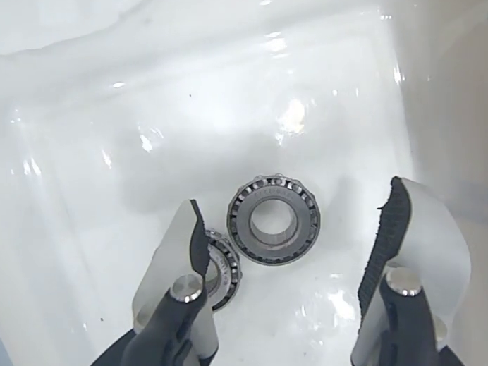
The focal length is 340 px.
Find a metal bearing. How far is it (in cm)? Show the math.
Location: (272, 248)
Edges: (227, 220), (319, 220)
Size in the image = 319 − 227 = 92 px
Real size ≈ 3.8 cm
Distance = focal length × real size / size in the image = 340 × 3.8 / 92 = 14.0 cm
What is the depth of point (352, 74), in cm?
14.3
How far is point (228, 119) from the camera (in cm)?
14.6
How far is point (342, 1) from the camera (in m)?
0.136
